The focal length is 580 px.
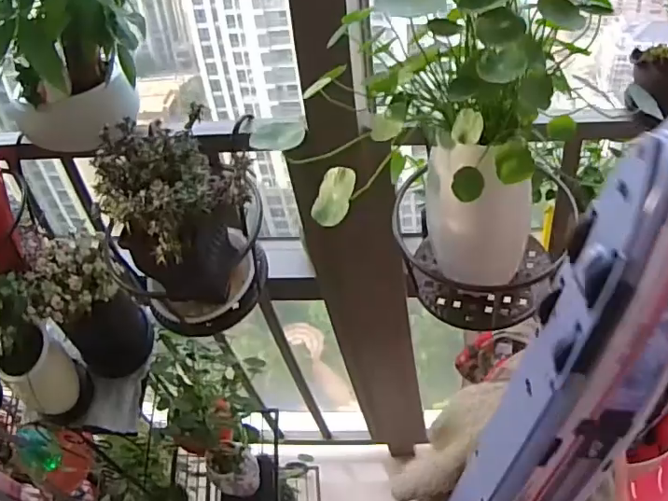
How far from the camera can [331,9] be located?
1.911 ft

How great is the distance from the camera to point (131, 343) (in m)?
0.84

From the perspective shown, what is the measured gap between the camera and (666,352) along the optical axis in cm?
17.4

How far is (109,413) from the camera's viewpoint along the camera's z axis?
81.2 centimetres

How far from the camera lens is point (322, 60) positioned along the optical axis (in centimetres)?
62.2
